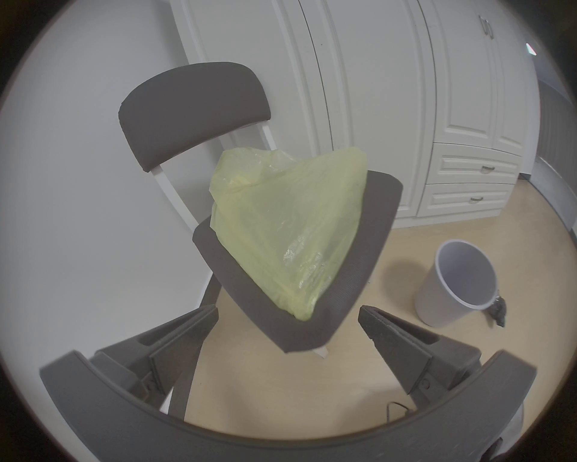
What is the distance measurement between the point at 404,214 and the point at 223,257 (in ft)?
2.582

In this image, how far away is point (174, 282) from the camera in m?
0.491

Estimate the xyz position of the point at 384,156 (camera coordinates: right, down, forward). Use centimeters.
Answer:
(35.3, -27.4, 48.4)

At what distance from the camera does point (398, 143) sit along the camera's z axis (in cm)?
44.0

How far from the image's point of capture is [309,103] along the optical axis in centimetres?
40.3

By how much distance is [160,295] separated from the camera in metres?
0.423

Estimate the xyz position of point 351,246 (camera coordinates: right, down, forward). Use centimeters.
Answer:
(8.3, 2.0, 19.4)

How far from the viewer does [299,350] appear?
0.439ft

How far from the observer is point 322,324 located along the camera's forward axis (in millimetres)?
136

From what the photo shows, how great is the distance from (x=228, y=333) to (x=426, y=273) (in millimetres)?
869

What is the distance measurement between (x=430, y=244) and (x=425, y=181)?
308 millimetres

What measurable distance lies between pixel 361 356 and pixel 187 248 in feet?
2.484

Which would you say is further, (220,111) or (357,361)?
(357,361)

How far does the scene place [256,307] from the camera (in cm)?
16.7

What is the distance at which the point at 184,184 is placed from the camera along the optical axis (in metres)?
0.574

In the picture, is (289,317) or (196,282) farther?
(196,282)

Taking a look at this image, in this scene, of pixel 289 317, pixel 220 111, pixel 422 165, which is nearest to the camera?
pixel 289 317

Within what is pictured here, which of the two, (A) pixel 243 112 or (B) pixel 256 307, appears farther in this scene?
(A) pixel 243 112

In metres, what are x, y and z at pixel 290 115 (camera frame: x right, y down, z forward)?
(0.007, -0.376, 0.434)

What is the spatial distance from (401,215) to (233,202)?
770 mm

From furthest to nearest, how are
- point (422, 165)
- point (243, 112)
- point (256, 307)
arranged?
point (422, 165), point (243, 112), point (256, 307)

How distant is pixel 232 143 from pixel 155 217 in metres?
0.389

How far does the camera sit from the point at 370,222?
0.218 m
